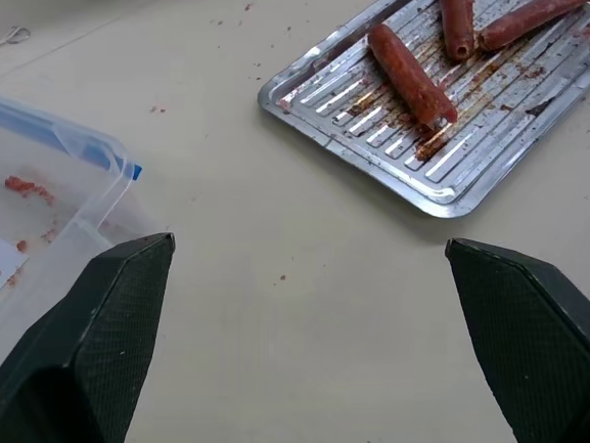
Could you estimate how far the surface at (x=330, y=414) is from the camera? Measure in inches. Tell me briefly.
About 5.6 inches.
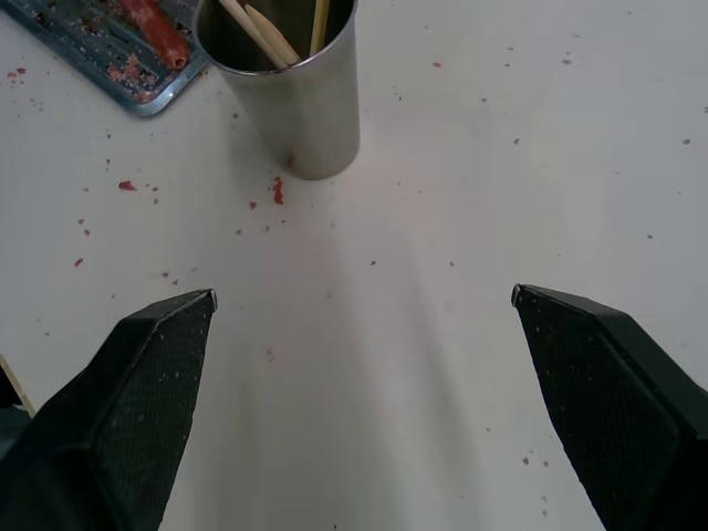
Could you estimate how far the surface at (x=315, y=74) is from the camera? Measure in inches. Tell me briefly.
About 6.8 inches.
